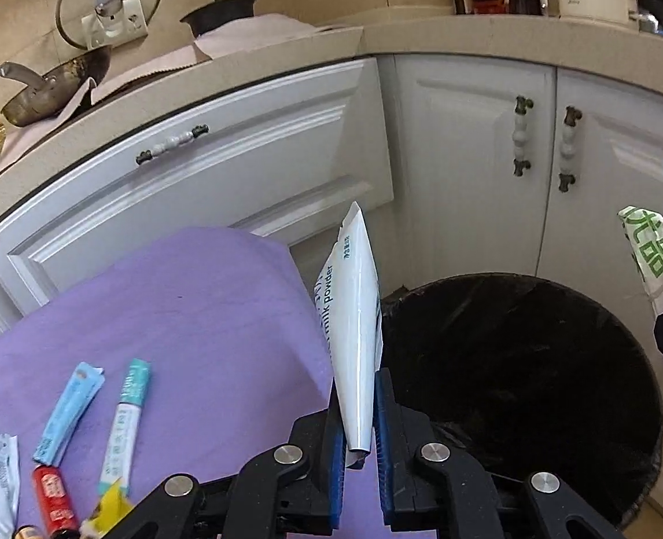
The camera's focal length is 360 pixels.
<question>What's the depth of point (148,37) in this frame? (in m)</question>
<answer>approximately 0.803 m</answer>
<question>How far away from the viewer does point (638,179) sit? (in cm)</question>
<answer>approximately 29.2 cm</answer>
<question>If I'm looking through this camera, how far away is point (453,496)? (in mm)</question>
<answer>approximately 58 mm</answer>
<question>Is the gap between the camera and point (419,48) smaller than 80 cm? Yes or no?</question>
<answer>yes</answer>
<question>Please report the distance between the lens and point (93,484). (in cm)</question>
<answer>approximately 14.4 cm</answer>
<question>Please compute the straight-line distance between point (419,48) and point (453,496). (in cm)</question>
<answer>approximately 60.9 cm</answer>
